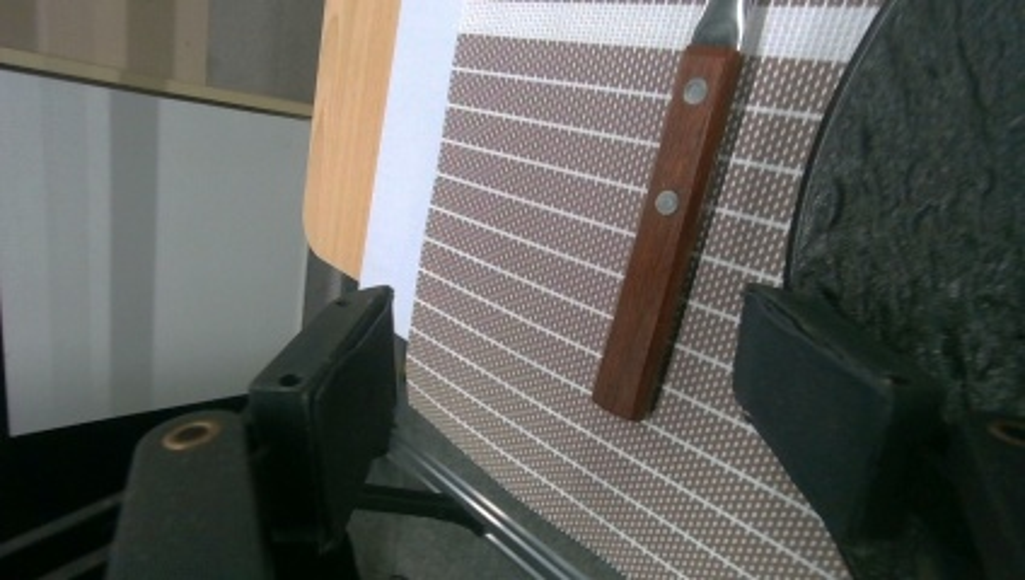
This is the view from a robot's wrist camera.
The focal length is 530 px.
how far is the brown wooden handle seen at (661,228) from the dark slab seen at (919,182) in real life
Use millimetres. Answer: 54 millimetres.
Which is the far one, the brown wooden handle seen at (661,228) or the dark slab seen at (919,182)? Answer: The brown wooden handle.
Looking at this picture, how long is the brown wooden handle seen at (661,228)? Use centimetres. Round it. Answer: 10 centimetres.
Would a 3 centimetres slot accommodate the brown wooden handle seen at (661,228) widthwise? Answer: Yes.
